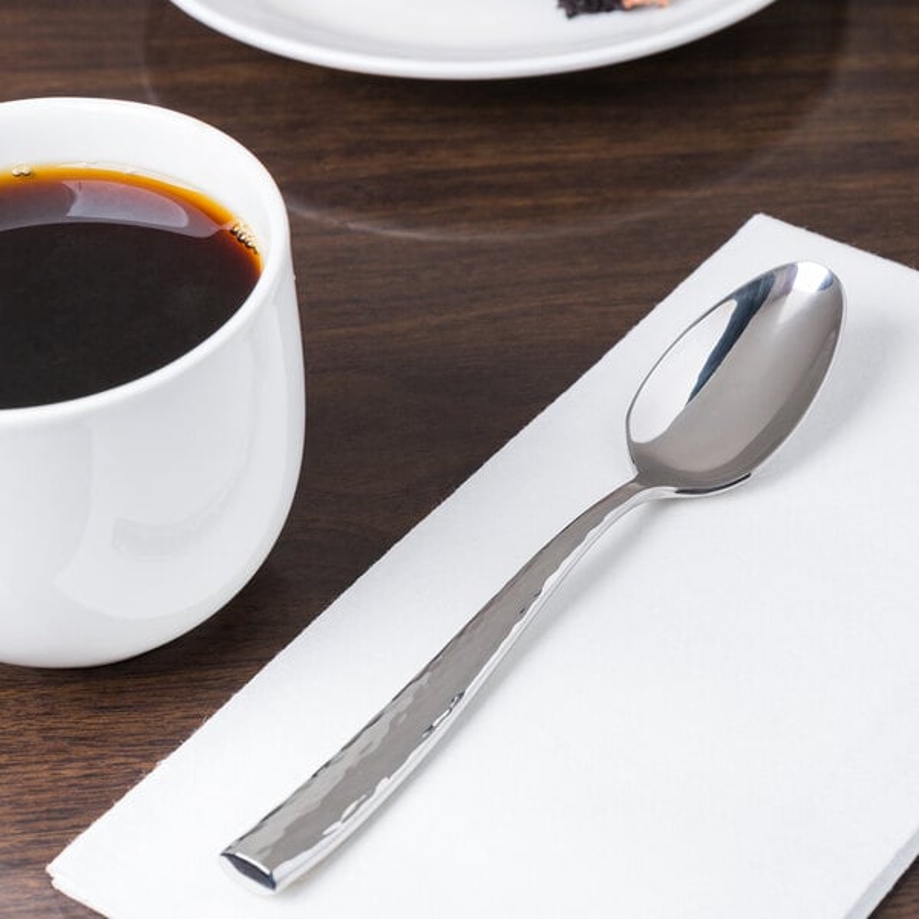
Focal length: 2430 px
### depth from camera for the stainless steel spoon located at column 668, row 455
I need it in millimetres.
424 mm

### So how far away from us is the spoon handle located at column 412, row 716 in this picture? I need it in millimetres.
377 mm

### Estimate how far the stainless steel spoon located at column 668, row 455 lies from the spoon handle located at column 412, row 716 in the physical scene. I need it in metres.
0.076 m

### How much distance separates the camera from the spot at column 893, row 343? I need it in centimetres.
45.0 cm

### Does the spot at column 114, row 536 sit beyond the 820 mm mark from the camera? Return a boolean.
false

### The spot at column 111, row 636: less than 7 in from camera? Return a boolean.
false

